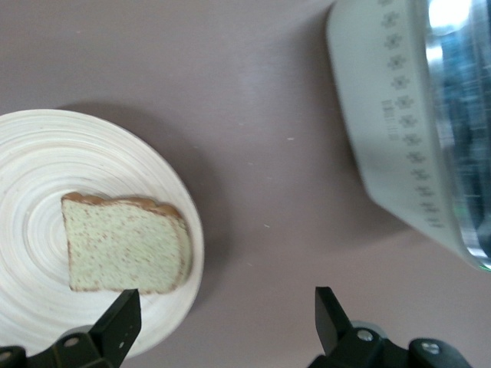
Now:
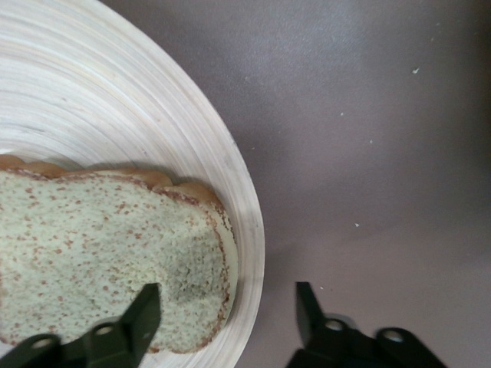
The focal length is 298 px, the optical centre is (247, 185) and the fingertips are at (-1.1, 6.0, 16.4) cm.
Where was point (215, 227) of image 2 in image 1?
[175, 227]
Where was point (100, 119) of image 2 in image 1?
[119, 174]
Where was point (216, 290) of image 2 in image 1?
[177, 259]
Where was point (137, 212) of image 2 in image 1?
[138, 220]
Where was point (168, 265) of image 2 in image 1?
[153, 247]
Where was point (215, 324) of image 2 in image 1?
[177, 277]
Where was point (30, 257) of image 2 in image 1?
[85, 244]
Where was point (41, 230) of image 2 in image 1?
[91, 230]
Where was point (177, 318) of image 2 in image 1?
[159, 275]
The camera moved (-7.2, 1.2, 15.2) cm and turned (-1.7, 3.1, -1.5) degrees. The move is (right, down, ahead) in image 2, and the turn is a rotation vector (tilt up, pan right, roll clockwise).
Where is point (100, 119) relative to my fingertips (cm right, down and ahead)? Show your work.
In image 1: (119, 174)
Lens distortion: small
With the camera's turn undone = (119, 174) rotated by (1.7, -3.1, 1.5) degrees = (100, 161)
Disparity in y = 161 − 119 = 42 px
Pixels from centre = 161 − 185 = -24 px
Depth = (focal length × move down − pixels from centre × move ahead) ÷ disparity = (298 × 1.2 − (-24) × 15.2) ÷ 42 = (357.6 − (-364.8)) ÷ 42 = 722.4 ÷ 42 = 17.2 cm
Right of the camera = (x − centre x) × depth ÷ focal length = (100 − 247) × 17.2 ÷ 298 = -8.5 cm
Down from the camera = (y − centre y) × depth ÷ focal length = (119 − 185) × 17.2 ÷ 298 = -3.8 cm
Offset = (right, down, depth) − fingertips = (-8.5, -3.8, 17.2) − (-1.1, 6.0, 16.4) = (-7.4, -9.8, 0.8) cm
Would the fingertips close on that exact spot? no
